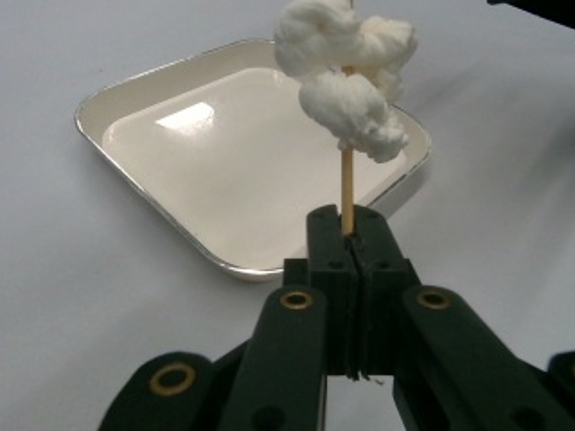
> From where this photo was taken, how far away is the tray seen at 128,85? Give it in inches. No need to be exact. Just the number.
9
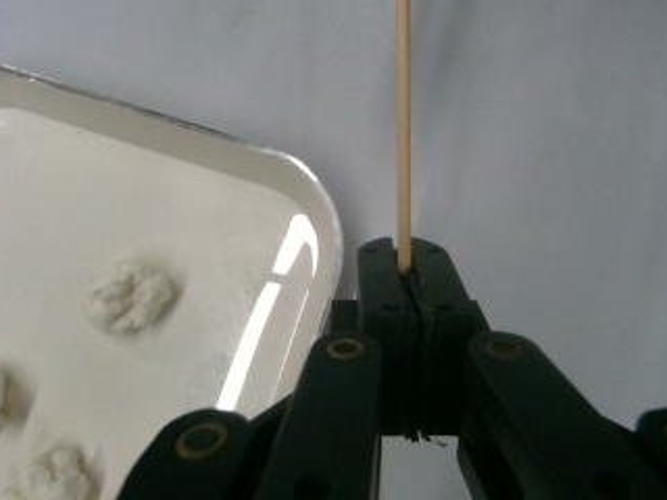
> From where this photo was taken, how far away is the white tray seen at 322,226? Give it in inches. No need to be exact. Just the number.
5
